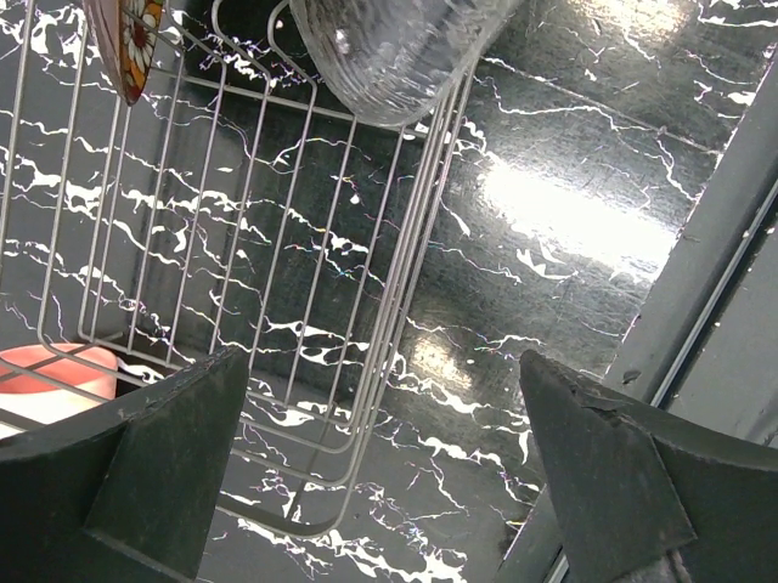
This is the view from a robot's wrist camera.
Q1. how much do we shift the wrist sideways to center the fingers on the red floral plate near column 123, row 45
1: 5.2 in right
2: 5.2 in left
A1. 2

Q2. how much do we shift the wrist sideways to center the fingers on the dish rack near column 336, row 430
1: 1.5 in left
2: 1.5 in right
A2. 1

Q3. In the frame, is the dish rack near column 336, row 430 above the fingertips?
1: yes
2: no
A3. 2

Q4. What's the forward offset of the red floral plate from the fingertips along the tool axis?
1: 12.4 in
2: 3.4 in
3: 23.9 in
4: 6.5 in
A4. 4

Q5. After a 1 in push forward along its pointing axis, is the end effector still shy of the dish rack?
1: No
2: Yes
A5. 2

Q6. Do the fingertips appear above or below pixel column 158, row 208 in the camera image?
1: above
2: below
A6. 2

